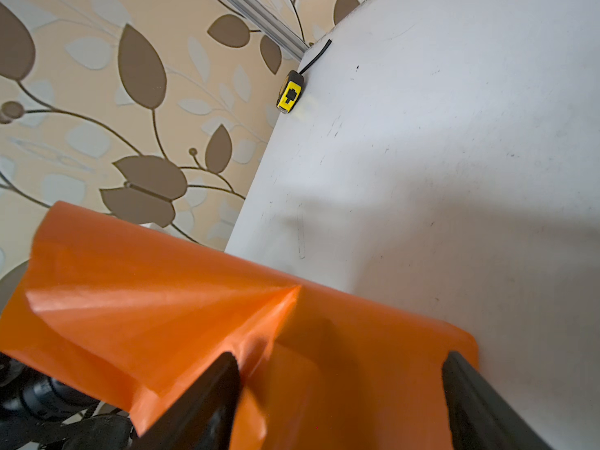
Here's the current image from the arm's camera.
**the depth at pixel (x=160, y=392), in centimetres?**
It's 11.4 centimetres away.

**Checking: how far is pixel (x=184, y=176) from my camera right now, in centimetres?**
Pixel (x=184, y=176) sits about 68.2 centimetres away.

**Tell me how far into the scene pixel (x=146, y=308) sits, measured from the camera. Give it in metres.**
0.099 metres from the camera.

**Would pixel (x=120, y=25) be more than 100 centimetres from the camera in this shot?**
no

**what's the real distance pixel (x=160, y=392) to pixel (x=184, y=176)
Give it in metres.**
I'd say 0.630 metres.

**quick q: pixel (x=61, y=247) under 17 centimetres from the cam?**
yes

